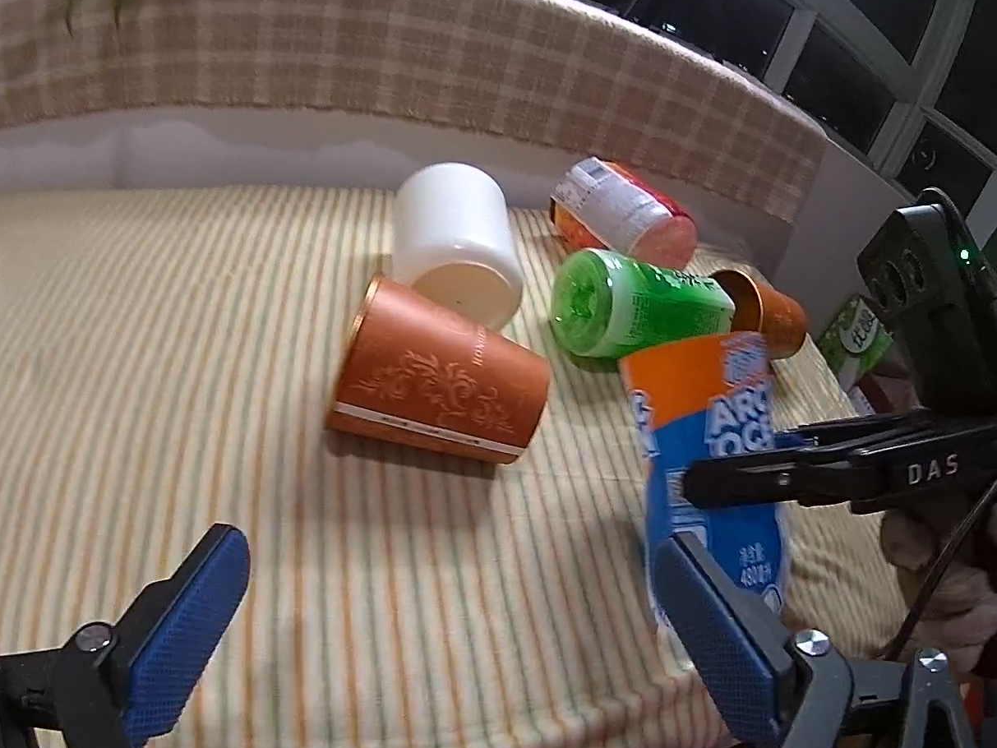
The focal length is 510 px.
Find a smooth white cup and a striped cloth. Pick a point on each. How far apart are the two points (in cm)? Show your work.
Smooth white cup: pixel (455, 256), depth ≈ 23.8 cm
Striped cloth: pixel (72, 381), depth ≈ 20.6 cm
Difference in the image plane ≈ 20.4 cm
Depth difference = 23.8 − 20.6 = 3.2 cm
Distance = √(difference in the image plane² + depth difference²) = √(20.4² + 3.2²) = 20.6 cm
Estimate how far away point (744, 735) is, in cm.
6.1
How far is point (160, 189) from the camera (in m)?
0.359
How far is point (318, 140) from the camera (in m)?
0.364
